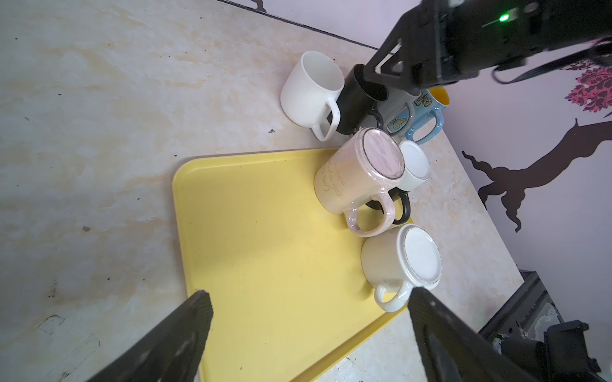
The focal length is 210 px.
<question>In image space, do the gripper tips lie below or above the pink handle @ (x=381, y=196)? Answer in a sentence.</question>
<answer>In the photo, the gripper tips are below the pink handle @ (x=381, y=196).</answer>
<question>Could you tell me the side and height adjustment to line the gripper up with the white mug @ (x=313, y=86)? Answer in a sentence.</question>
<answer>Shift it 0.010 m to the right and 0.063 m up.</answer>
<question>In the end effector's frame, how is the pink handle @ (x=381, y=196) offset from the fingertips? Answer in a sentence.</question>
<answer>Using the gripper's own axes, the move from the fingertips to the pink handle @ (x=381, y=196) is 0.094 m to the right, 0.050 m down and 0.174 m forward.</answer>
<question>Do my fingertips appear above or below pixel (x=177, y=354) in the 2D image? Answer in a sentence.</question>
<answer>The fingertips appear above pixel (x=177, y=354) in the 2D image.</answer>
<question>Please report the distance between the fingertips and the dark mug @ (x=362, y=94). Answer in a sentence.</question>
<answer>The dark mug @ (x=362, y=94) is 0.341 m away.</answer>
